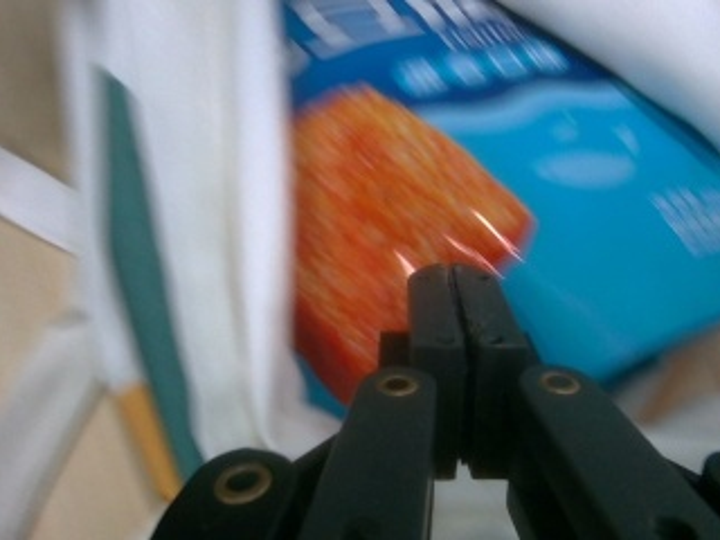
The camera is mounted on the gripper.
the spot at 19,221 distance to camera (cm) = 21.0
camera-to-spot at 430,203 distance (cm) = 12.1
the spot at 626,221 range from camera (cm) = 11.6
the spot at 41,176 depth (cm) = 21.9
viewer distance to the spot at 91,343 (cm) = 19.2
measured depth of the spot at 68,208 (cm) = 21.4
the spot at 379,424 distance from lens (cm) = 6.3
